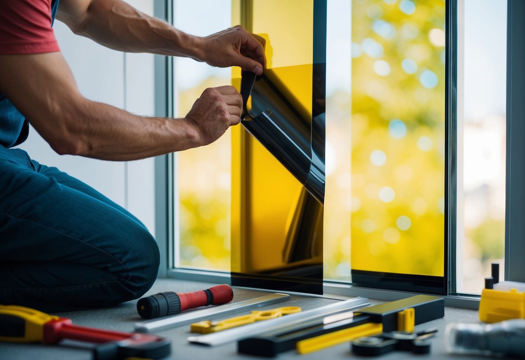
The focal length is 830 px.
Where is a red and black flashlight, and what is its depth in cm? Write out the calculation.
Position in the image: (182, 300)
Edge pixels: (136, 309), (232, 292)
Span in the image = sqrt((232 - 136)^2 + (309 - 292)^2) = 97 px
Physical span: about 17.0 cm
Depth = focal length * physical span / span in the image = 830 * 17.0 / 97 = 145.5 cm
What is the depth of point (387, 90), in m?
1.71
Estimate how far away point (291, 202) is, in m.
1.74
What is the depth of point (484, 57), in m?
1.61
